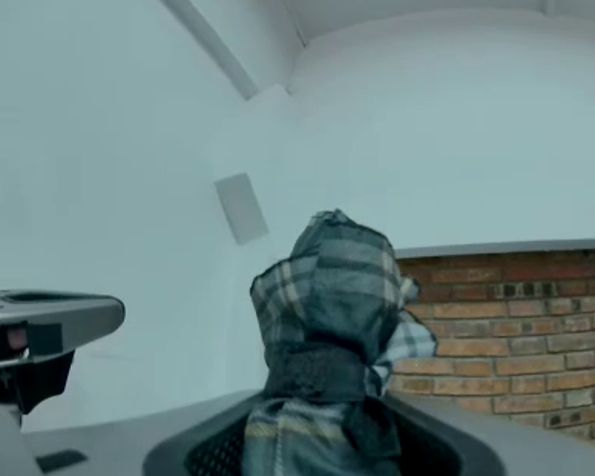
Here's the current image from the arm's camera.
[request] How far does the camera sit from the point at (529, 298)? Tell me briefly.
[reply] The point at (529, 298) sits 19.3in from the camera.
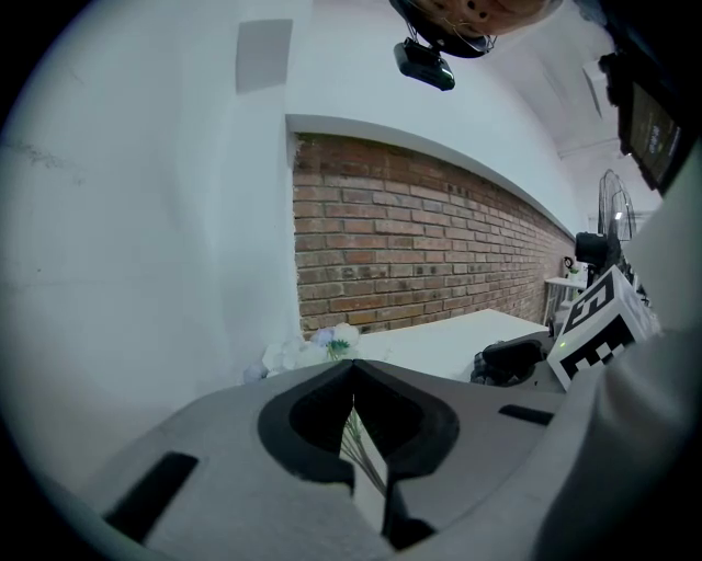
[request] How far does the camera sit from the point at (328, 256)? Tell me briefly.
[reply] The point at (328, 256) sits 23.0in from the camera.
